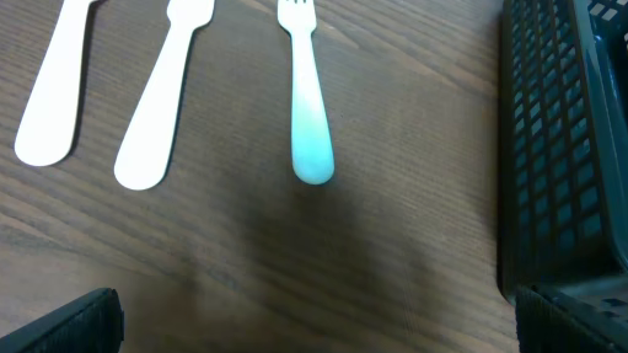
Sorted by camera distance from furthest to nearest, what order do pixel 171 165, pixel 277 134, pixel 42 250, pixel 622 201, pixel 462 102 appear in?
pixel 462 102
pixel 277 134
pixel 171 165
pixel 42 250
pixel 622 201

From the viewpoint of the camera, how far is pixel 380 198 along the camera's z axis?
0.22m

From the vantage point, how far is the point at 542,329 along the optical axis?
84 millimetres

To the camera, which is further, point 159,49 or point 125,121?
point 159,49

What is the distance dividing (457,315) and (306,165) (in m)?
0.11

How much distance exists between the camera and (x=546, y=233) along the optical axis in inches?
6.90

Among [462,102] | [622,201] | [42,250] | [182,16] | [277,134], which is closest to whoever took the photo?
[622,201]

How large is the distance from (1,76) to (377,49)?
21.6 centimetres

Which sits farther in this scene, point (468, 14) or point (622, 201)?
point (468, 14)

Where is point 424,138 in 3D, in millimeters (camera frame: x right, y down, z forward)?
(68, -24, 244)

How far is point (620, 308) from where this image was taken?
0.480ft

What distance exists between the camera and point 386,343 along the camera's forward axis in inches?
7.17

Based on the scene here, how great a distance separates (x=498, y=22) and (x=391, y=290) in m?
0.25

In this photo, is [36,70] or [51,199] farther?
[36,70]

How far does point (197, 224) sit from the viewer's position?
18.9 centimetres

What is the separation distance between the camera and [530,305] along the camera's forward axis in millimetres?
89

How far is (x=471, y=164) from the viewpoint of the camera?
24.3 centimetres

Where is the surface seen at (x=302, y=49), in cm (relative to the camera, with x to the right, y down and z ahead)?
(-0.7, -8.1, 25.3)

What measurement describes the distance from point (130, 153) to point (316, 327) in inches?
4.75

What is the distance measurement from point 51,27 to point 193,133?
103mm

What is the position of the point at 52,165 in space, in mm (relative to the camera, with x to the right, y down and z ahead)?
(-121, -5, 187)

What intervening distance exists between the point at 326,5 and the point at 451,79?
10.4cm

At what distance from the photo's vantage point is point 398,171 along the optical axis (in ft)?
0.75
